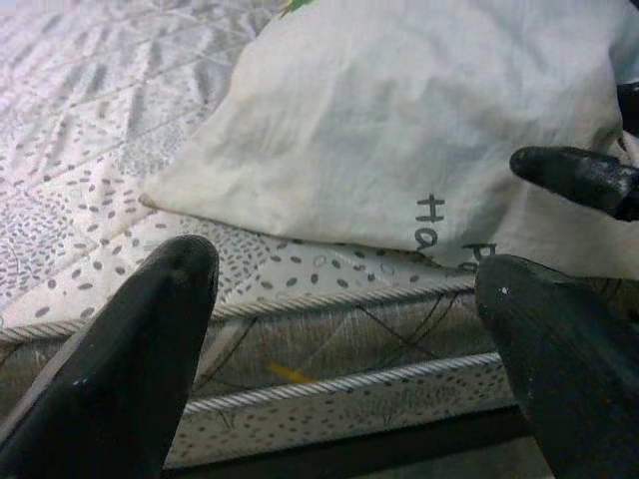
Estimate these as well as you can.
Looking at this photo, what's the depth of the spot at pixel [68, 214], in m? About 0.314 meters.
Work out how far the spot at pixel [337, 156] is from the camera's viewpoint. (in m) About 0.278 meters.
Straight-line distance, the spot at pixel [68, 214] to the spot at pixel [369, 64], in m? About 0.251 meters.
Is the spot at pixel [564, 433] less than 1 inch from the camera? No.
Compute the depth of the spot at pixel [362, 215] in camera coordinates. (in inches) About 11.6 inches.
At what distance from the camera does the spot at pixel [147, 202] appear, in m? About 0.327 meters.
